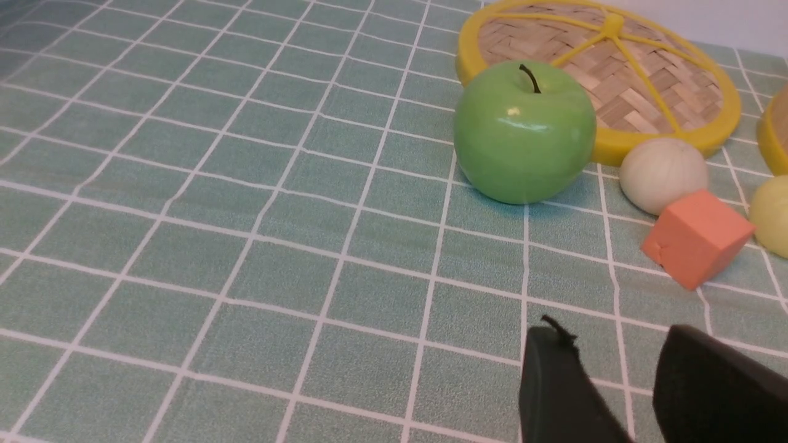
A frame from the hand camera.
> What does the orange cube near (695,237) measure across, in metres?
0.042 metres
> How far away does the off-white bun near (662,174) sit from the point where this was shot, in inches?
12.7 inches
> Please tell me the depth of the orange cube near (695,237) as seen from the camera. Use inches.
11.3 inches
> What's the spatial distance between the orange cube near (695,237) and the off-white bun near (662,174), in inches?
2.0 inches
